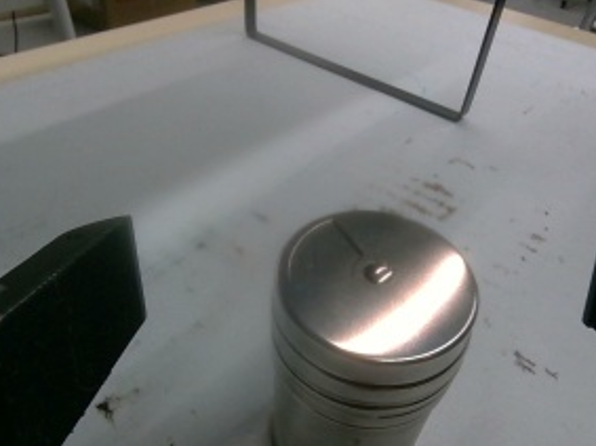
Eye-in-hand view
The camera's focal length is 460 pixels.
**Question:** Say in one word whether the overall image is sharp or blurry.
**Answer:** Blurry

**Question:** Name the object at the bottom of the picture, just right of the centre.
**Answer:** A shiny metal canister

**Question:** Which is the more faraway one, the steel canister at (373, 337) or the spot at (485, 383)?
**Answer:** the spot at (485, 383)

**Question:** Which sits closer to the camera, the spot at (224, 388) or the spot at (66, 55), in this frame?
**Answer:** the spot at (224, 388)

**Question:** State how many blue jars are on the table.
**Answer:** There are no blue jars on the table.

